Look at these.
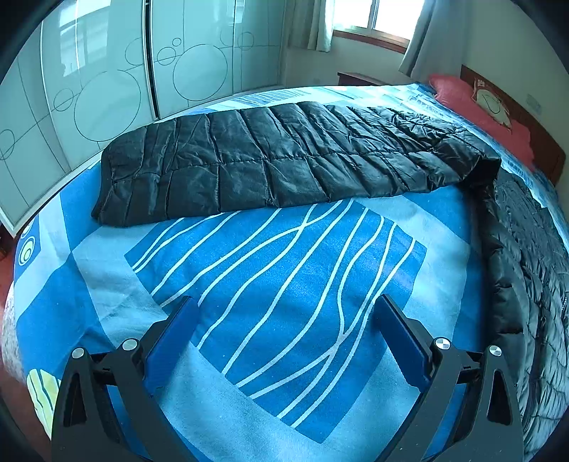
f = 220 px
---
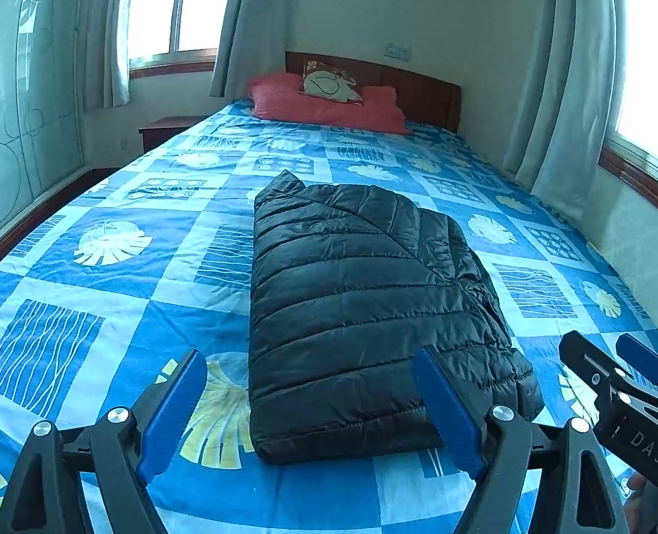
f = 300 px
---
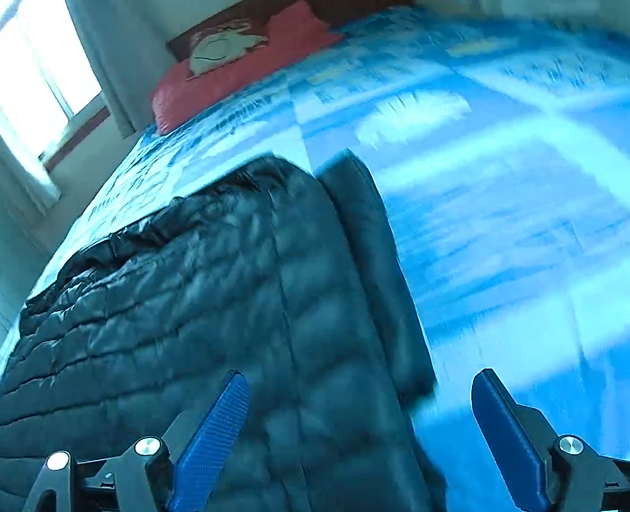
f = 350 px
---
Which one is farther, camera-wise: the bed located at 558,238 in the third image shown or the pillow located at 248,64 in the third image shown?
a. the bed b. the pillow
b. the pillow
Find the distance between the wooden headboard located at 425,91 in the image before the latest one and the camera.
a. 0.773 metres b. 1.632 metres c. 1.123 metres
b. 1.632 metres
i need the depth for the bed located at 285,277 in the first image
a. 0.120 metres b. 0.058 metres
a. 0.120 metres
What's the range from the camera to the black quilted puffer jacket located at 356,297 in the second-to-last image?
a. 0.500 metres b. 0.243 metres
b. 0.243 metres
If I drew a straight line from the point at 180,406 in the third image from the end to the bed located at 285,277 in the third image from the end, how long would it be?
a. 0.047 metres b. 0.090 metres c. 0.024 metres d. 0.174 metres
b. 0.090 metres
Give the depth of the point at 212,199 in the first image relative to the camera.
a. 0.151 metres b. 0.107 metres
a. 0.151 metres
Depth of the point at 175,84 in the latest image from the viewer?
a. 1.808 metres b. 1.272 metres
b. 1.272 metres
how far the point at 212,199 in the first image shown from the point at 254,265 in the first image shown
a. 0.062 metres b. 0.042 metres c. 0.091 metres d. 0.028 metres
a. 0.062 metres
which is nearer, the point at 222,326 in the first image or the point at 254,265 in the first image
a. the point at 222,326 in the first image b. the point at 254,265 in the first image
a. the point at 222,326 in the first image
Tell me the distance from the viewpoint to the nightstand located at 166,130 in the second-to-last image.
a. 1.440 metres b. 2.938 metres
a. 1.440 metres
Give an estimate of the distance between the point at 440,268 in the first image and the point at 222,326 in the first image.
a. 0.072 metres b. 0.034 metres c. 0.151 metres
c. 0.151 metres
